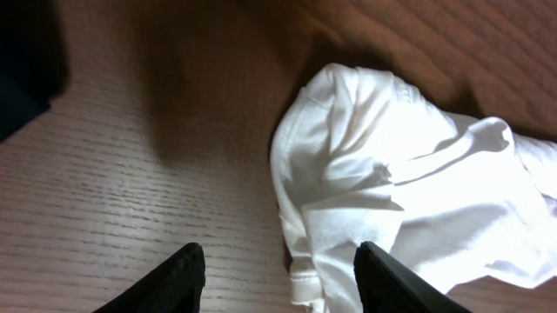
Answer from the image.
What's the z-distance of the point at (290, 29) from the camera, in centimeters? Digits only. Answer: 15.1
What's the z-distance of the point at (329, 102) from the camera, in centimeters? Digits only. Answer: 14.7
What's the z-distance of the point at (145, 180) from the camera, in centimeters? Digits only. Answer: 14.8
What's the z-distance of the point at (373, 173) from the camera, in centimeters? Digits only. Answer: 15.3
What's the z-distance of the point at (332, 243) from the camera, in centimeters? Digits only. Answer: 14.3
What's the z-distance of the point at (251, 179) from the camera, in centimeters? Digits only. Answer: 16.6
